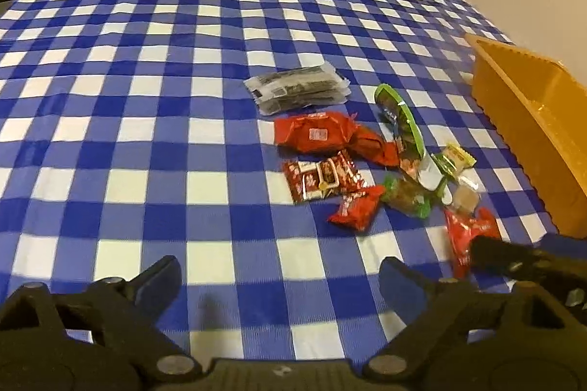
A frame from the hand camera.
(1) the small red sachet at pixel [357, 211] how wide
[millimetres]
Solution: 24 millimeters
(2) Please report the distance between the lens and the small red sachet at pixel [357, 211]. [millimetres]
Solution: 234 millimeters
